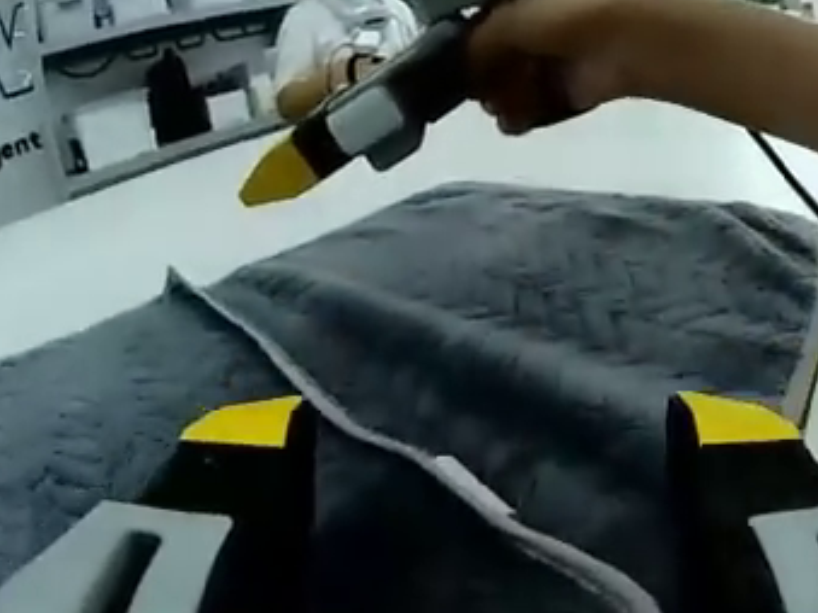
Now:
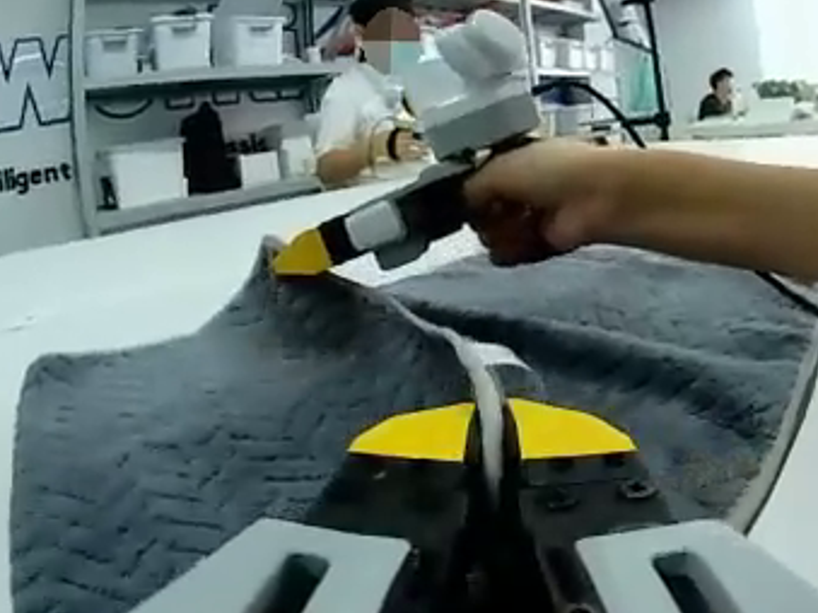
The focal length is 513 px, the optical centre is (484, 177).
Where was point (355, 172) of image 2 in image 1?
[316, 103]
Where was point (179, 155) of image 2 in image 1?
[145, 107]
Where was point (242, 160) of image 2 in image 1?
[210, 102]
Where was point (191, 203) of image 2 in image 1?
[161, 154]
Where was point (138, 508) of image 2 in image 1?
out of view
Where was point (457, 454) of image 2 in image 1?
on the gripper
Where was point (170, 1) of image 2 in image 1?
out of view
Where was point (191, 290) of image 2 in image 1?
[107, 270]
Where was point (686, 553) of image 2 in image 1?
on the gripper
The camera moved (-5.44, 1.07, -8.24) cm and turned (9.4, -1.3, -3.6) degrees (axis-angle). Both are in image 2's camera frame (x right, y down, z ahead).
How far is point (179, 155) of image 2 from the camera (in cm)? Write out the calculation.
Match in image 1: (145, 107)
Lens distortion: too large to triangulate
Depth by eye ≈ 216.2 cm
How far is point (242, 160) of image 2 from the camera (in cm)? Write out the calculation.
Match in image 1: (210, 102)
Lens distortion: too large to triangulate
Depth by eye ≈ 244.0 cm
